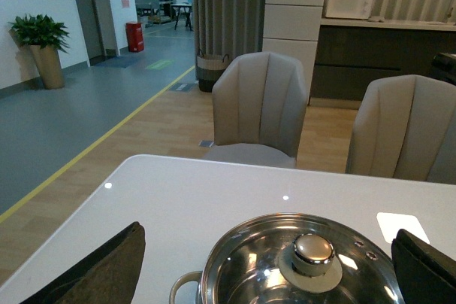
- I want to touch the lid knob at (313, 250). How should I move, in my own frame (millimeters)? Digits only. Count left and up and forward as positive.
= -70, -162, 156
